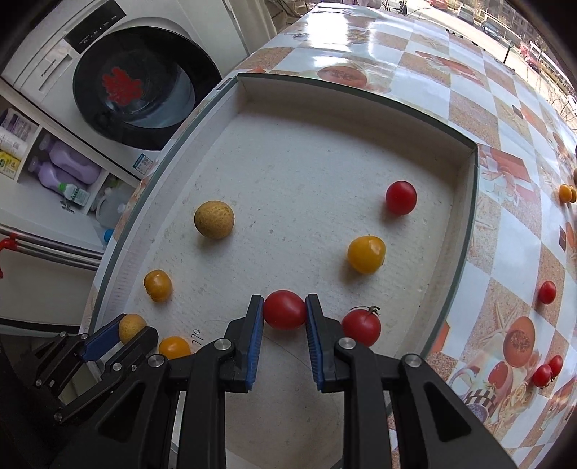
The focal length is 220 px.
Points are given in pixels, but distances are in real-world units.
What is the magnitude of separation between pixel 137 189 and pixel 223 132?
112 mm

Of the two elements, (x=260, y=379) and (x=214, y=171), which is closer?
(x=260, y=379)

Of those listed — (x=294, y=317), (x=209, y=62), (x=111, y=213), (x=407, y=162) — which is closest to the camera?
(x=294, y=317)

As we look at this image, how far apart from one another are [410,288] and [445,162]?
101mm

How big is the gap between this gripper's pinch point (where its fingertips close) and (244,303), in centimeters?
2.7

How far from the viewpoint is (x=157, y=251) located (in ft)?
0.543

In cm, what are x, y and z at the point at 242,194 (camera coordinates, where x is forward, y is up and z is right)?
(15.8, 3.8, -2.9)

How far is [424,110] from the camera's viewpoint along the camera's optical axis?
0.146 meters

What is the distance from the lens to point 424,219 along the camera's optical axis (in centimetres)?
12.6

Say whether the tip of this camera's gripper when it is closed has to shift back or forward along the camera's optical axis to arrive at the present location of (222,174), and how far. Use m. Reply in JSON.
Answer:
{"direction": "forward", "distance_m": 0.039}

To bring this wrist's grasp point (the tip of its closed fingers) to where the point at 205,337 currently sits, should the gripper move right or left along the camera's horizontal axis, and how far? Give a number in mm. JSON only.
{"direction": "left", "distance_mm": 55}

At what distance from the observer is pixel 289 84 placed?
0.483ft

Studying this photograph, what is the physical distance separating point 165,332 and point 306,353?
4.26 inches

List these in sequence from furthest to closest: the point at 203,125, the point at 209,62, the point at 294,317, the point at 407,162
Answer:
the point at 209,62 > the point at 203,125 > the point at 407,162 > the point at 294,317

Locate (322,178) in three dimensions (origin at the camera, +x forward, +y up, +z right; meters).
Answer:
(0.147, 0.047, 0.028)

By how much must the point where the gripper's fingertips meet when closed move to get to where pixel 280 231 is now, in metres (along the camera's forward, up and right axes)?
(0.015, 0.046, -0.003)

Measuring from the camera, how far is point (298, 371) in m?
0.121

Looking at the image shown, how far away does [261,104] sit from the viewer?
17.9 cm

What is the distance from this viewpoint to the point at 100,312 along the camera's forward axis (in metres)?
0.139

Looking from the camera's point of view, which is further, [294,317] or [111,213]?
[111,213]

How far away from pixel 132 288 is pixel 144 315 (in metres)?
0.030

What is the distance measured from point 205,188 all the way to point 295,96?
0.358 feet

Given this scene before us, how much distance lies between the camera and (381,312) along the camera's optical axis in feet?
0.393

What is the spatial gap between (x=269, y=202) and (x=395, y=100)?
0.158 m

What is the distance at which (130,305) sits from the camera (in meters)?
0.161

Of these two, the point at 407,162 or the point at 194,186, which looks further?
the point at 194,186

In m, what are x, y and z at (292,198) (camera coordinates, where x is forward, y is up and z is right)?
(0.148, 0.032, 0.007)
